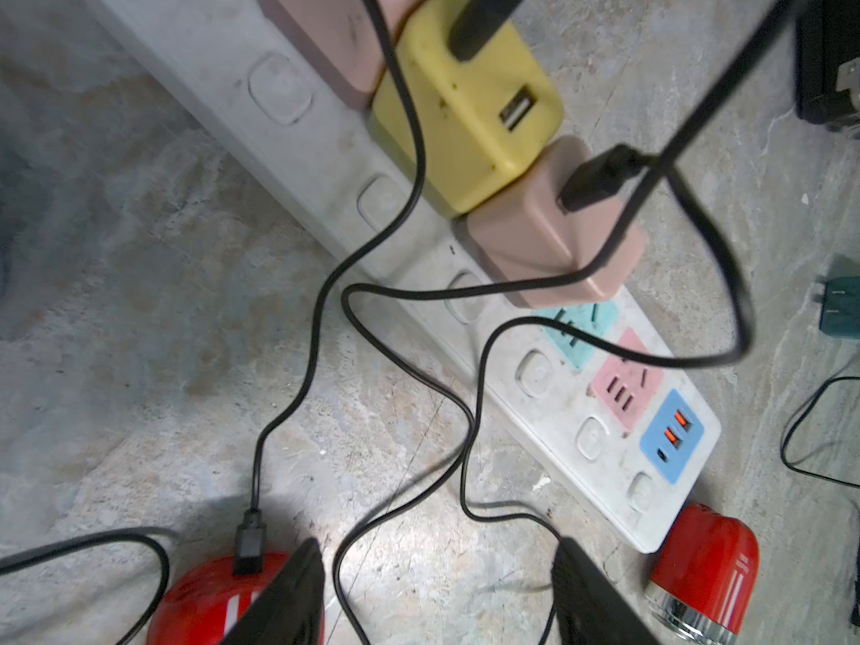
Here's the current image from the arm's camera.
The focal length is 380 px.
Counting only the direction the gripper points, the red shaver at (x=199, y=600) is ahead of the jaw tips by 0.007 m.
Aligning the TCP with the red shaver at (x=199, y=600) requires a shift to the left.
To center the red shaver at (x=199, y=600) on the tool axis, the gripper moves 0.074 m left and 0.033 m down.
